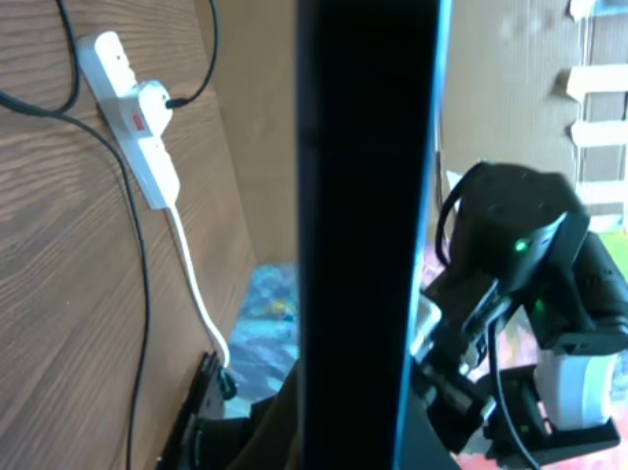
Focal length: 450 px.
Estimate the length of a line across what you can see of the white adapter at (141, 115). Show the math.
Real size ≈ 20.3 cm
Endpoints: (100, 33), (179, 190)
Apparent size = √((179 - 100)² + (190 - 33)²) = 176 px
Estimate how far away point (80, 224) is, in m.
0.41
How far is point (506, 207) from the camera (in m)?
0.26
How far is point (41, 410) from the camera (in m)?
0.33
